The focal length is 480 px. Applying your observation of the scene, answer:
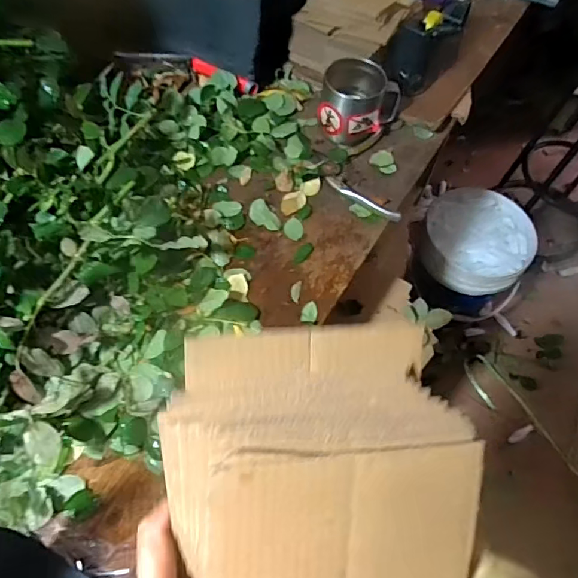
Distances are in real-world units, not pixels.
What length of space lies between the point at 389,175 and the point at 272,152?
0.194m

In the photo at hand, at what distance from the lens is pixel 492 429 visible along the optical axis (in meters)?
1.411

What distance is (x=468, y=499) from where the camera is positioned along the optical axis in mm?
282

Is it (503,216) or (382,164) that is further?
(503,216)

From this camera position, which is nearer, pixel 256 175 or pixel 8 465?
pixel 8 465

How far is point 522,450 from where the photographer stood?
4.529 feet

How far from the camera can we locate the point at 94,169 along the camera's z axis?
2.064 feet

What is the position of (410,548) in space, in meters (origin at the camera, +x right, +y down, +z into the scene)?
(0.072, 0.154, 0.283)

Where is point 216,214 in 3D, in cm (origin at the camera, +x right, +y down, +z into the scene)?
(-10.7, -10.9, 70.2)

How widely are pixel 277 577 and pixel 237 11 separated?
0.793 m

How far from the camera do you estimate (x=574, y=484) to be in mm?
1360

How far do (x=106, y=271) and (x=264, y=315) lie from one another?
0.205 meters

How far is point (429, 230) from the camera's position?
50.19 inches

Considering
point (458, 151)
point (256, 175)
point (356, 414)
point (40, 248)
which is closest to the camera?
point (356, 414)

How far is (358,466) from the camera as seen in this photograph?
261mm

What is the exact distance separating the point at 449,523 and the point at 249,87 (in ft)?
2.448

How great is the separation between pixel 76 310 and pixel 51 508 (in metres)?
0.217

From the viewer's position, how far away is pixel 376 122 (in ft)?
2.510

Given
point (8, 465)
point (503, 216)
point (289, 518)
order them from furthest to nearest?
point (503, 216) > point (8, 465) > point (289, 518)

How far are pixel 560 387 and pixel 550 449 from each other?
0.620 ft

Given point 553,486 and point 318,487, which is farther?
point 553,486

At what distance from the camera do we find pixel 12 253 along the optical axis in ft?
1.766

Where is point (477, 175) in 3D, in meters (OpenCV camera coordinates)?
(0.736, -0.446, 1.873)
